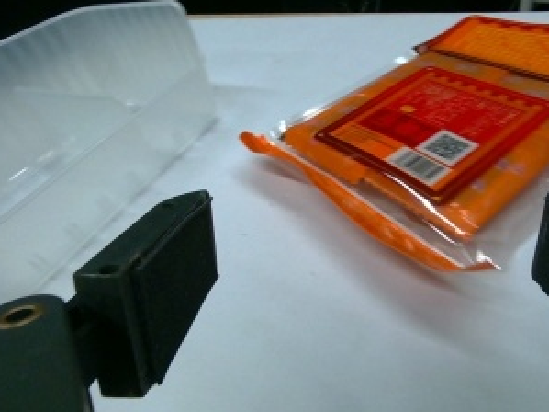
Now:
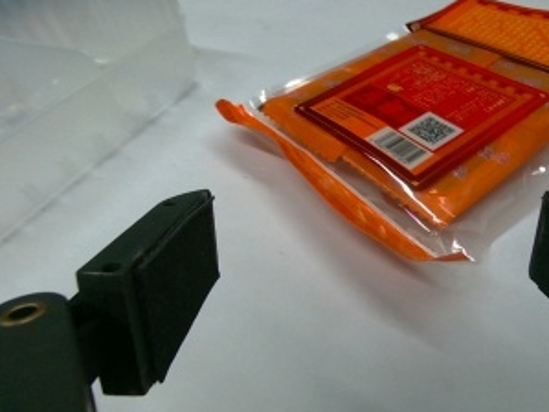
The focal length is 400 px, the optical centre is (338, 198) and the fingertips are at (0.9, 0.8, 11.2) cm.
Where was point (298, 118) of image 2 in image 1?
[318, 144]
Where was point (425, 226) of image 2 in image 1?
[449, 239]
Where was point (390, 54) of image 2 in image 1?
[400, 77]
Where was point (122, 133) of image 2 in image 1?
[152, 170]
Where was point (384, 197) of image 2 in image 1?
[408, 214]
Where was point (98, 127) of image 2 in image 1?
[130, 167]
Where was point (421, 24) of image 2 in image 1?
[427, 47]
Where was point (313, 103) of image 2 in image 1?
[331, 129]
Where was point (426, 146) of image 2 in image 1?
[444, 162]
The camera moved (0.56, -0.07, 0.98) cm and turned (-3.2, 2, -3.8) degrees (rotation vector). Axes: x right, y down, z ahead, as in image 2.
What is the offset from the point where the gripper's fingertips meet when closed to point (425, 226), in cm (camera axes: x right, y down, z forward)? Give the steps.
In image 1: (449, 239)
Lens distortion: small
Corrected for the turn = (449, 239) rotated by (3.2, -2, 3.8) degrees = (431, 223)
Parallax in x = 431 - 425 = 6 px, too small to triangulate
Estimated depth ≈ 18.2 cm
Right of the camera = (x - centre x) · depth / focal length = (425 - 338) · 18.2 / 400 = 4.0 cm
Down from the camera = (y - centre y) · depth / focal length = (226 - 198) · 18.2 / 400 = 1.3 cm
From the fingertips = (right, down, depth) - fingertips = (4.0, 1.3, 18.2) - (0.9, 0.8, 11.2) = (3.1, 0.5, 7.0) cm
Is that point where the fingertips would close? no
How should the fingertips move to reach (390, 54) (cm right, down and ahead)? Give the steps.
In image 1: (400, 77)
Lens distortion: small
Corrected for the turn = (400, 77) rotated by (3.2, -2, 3.8) degrees = (396, 57)
Parallax in x = 396 - 390 = 6 px, too small to triangulate
Estimated depth ≈ 27.6 cm
Right of the camera = (x - centre x) · depth / focal length = (390 - 338) · 27.6 / 400 = 3.6 cm
Down from the camera = (y - centre y) · depth / focal length = (54 - 198) · 27.6 / 400 = -9.9 cm
From the fingertips = (right, down, depth) - fingertips = (3.6, -9.9, 27.6) - (0.9, 0.8, 11.2) = (2.7, -10.7, 16.4) cm
Is that point where the fingertips would close? no
